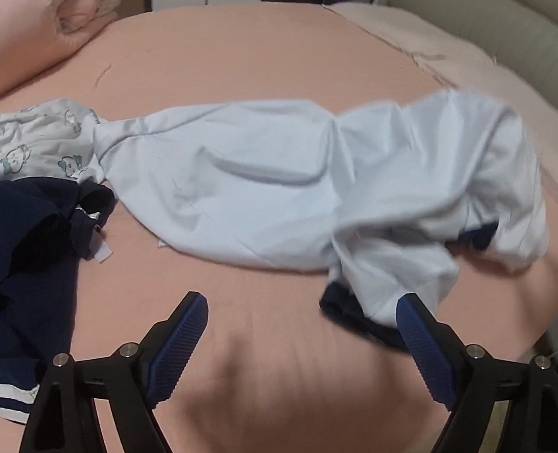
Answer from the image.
Question: Is the pale blue shirt seen at (287, 180) further away from the camera than the bed seen at (260, 54)?
Answer: no

Question: Along the viewing direction, how far away is pixel (121, 276)? Round it.
Answer: 0.19 m

Question: depth from camera for pixel (310, 237)
Round it.
Answer: 0.19 m

